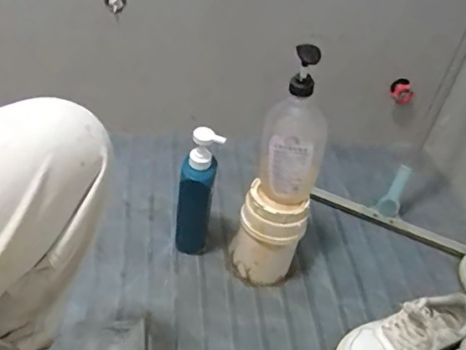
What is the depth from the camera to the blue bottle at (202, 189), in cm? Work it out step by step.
Edge pixels: (208, 127), (183, 254)
True span across the view ≈ 22.4 cm
Span in pixels = √((208 - 183)² + (254 - 127)²) = 129 px
Focal length ≈ 490 px
Depth = focal length × true span / span in pixels = 490 × 22.4 / 129 = 85.1 cm
